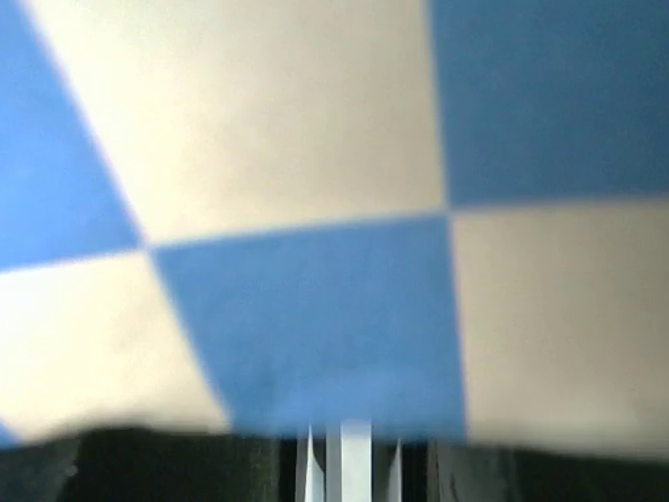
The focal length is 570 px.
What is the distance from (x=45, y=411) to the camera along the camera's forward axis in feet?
0.120

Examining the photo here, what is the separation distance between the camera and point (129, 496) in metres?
0.045

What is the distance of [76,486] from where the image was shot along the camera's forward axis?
39 mm

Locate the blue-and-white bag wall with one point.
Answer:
(364, 176)

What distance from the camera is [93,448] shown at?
0.132ft

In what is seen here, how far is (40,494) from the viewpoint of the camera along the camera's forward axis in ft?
0.117

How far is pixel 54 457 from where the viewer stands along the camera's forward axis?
1.46 inches
